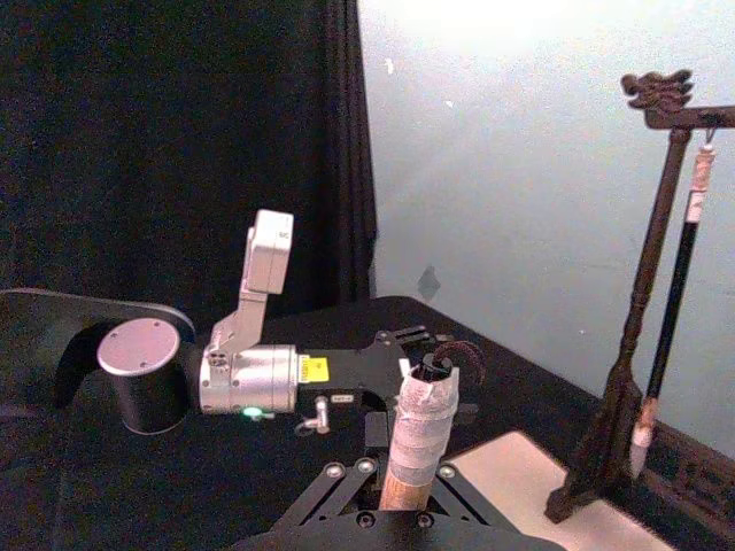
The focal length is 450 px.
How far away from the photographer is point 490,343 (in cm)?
71.9

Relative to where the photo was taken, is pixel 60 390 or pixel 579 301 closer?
pixel 60 390

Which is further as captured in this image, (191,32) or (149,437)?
(191,32)

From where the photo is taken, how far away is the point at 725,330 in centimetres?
44.2

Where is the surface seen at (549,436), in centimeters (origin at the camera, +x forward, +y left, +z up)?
(50.7, -20.8, -18.2)

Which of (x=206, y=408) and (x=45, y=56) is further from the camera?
(x=45, y=56)

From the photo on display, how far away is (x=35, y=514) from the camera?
24.80 inches

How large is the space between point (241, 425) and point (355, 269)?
54.4 cm

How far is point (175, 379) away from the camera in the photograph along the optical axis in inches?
13.72

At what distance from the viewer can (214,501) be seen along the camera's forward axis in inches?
16.68

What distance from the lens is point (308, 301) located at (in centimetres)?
102.6

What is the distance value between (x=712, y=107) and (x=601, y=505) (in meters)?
0.340

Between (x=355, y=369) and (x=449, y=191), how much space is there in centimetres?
47.5

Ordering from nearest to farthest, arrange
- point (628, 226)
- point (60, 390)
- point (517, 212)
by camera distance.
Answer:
point (60, 390) → point (628, 226) → point (517, 212)

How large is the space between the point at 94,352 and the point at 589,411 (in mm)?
543

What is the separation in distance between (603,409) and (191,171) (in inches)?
29.24

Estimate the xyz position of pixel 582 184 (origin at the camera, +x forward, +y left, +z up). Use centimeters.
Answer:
(55.3, -26.8, 11.3)

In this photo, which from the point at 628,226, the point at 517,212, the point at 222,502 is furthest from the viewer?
the point at 517,212

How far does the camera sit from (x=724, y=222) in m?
0.428

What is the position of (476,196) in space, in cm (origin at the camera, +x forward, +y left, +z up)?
(72.1, -17.7, 12.6)

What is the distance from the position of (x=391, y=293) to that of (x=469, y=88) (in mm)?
467

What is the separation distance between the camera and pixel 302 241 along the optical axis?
98.3cm

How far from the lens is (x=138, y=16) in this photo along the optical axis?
2.361 feet
